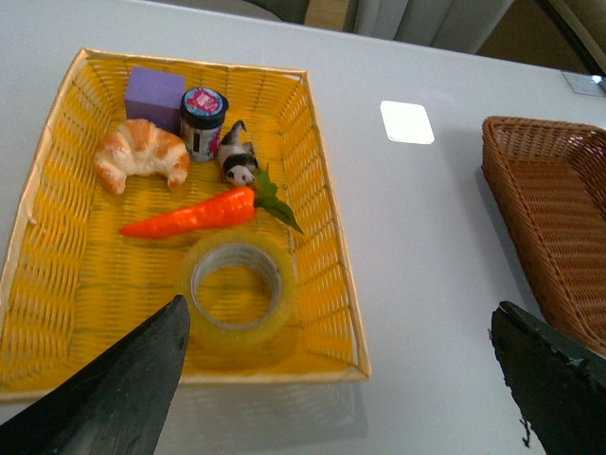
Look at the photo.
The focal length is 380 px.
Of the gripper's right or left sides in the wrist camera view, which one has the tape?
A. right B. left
B. left
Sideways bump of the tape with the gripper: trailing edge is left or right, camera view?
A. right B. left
A. right
